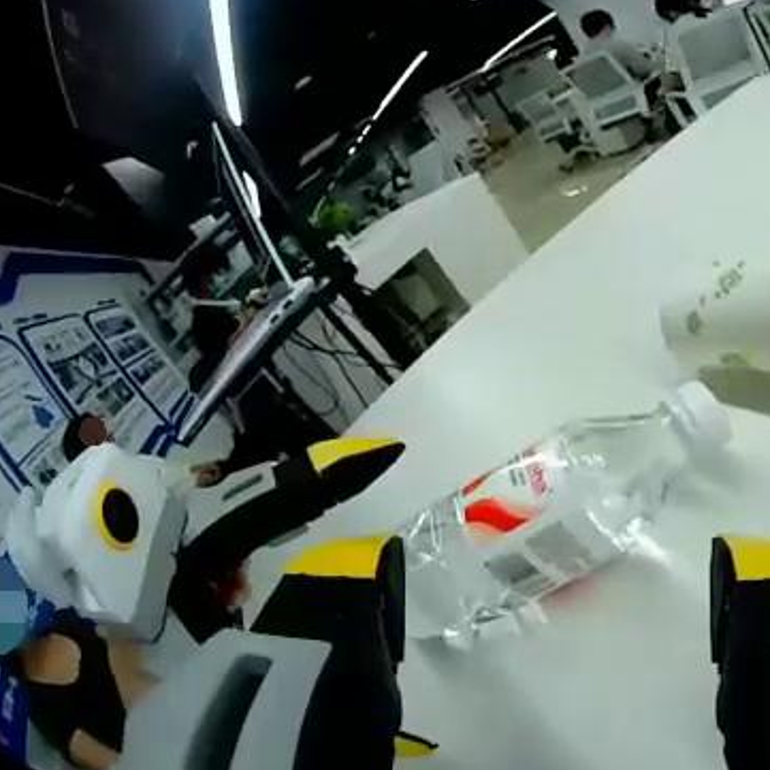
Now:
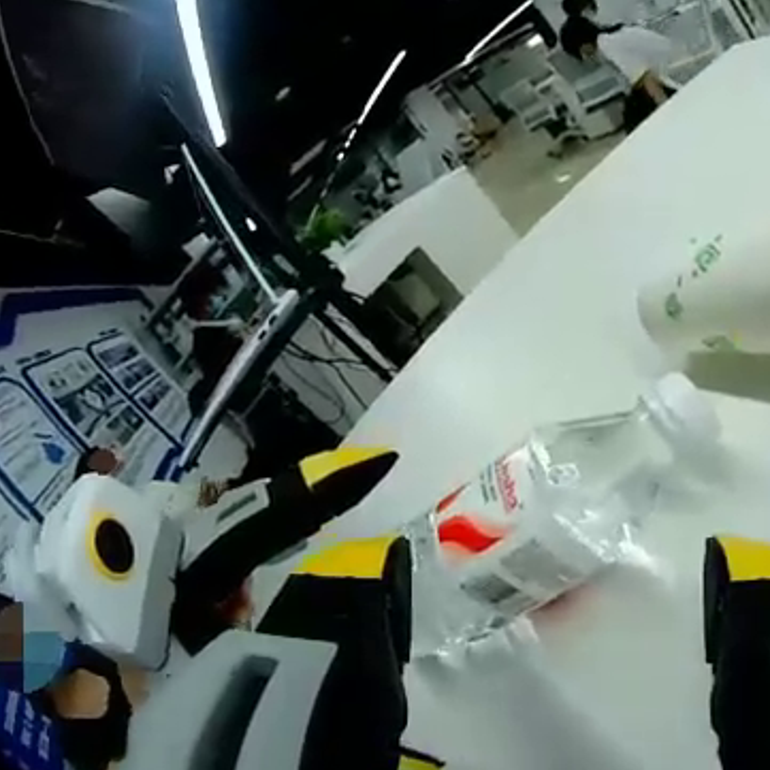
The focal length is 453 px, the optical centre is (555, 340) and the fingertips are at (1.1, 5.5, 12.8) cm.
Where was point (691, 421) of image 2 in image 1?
[708, 426]
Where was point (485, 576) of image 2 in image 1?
[509, 555]
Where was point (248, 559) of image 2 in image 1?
[249, 540]
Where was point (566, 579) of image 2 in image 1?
[583, 563]
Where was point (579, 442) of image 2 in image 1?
[601, 439]
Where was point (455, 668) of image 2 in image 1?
[462, 649]
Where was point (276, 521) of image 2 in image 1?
[279, 504]
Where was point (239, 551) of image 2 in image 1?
[242, 531]
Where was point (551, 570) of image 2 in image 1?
[571, 553]
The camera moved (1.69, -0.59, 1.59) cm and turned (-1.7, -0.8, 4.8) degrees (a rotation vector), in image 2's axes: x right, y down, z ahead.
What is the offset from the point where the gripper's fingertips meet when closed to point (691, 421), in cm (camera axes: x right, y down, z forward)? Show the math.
In image 1: (708, 426)
Lens distortion: too large to triangulate
Depth ≈ 15.9 cm
Right of the camera ≈ 5.0 cm
Down from the camera ≈ 3.0 cm
Offset = (right, down, depth) - fingertips = (5.0, 3.0, 15.9) - (1.1, 5.5, 12.8) = (3.9, -2.5, 3.1) cm
Is that point where the fingertips would close? no
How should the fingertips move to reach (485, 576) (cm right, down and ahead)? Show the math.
In image 1: (509, 555)
Lens distortion: too large to triangulate
Depth ≈ 14.7 cm
Right of the camera ≈ -2.6 cm
Down from the camera ≈ 8.6 cm
Offset = (right, down, depth) - fingertips = (-2.6, 8.6, 14.7) - (1.1, 5.5, 12.8) = (-3.7, 3.1, 1.9) cm
Is that point where the fingertips would close? no
